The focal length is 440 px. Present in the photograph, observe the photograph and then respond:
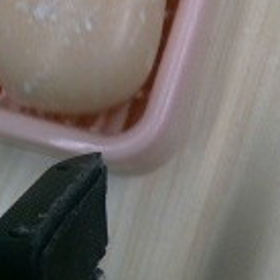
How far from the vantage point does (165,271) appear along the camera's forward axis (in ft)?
0.523

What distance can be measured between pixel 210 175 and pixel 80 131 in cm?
5.1

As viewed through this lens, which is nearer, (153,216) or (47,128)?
(47,128)

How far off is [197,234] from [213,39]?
0.074m

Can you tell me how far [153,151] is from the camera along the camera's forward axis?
0.455 ft

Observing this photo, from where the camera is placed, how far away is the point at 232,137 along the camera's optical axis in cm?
16.2

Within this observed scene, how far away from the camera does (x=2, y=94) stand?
0.534 feet

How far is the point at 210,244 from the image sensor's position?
158 mm

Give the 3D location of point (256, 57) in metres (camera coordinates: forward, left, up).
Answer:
(0.165, -0.045, 0.032)

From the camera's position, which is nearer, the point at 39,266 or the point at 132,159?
the point at 39,266

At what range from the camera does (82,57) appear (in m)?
0.132

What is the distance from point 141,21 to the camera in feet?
0.436

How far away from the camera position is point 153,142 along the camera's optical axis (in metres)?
0.136

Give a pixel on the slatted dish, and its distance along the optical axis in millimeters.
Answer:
[189,84], 143 millimeters

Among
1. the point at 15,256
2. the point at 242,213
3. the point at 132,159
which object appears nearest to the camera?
the point at 15,256

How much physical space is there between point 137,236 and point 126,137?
0.045m

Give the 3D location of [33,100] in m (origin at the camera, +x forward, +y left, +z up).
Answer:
(0.140, 0.031, 0.012)

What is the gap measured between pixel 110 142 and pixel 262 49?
0.236 ft

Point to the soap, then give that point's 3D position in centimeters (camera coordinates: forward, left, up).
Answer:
[72, 2], at (13.2, 1.9, 3.9)
